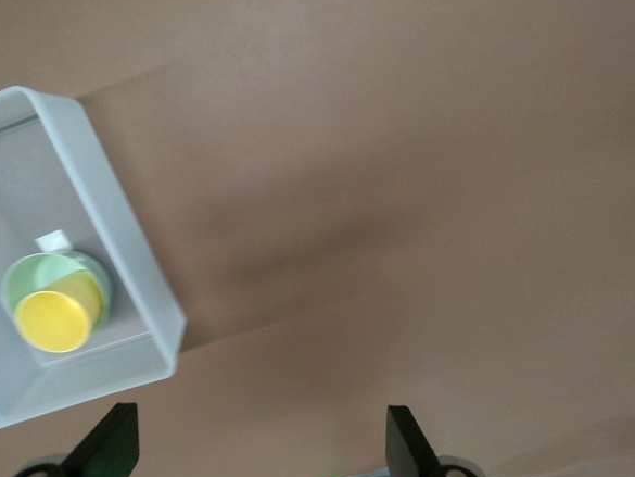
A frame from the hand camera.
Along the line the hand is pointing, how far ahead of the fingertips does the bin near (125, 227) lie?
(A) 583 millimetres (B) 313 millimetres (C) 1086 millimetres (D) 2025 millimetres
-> B
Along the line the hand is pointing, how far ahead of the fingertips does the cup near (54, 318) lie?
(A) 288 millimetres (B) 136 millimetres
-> A
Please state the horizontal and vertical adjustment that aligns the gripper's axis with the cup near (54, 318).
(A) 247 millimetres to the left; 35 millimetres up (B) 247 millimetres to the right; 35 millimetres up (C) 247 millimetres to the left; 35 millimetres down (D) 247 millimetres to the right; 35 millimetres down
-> C
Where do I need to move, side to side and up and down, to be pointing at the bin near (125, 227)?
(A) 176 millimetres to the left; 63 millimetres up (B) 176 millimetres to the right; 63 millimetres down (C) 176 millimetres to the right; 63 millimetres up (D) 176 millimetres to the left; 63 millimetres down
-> A
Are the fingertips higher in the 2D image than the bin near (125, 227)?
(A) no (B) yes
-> A
